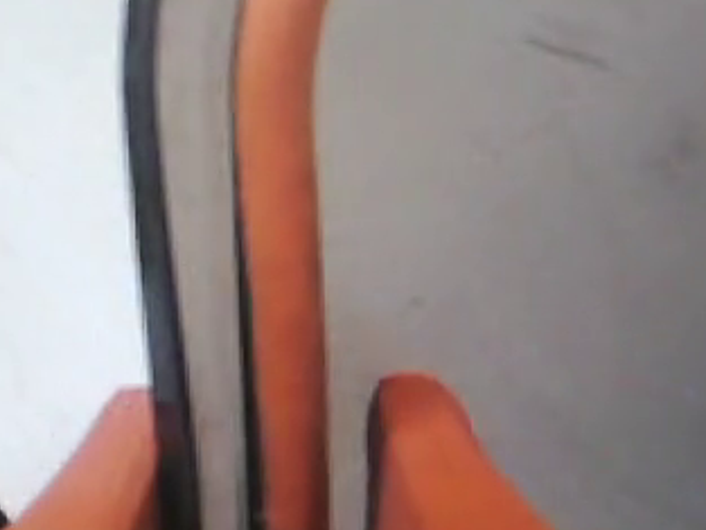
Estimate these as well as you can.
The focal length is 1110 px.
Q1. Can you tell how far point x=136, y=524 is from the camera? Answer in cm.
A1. 9.0cm

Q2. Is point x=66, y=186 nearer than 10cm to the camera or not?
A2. no

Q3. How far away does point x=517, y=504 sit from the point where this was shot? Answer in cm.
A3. 9.5cm

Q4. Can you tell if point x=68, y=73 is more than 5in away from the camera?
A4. yes

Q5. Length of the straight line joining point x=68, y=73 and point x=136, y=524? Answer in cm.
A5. 14.6cm

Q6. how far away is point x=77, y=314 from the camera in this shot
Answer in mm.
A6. 235mm

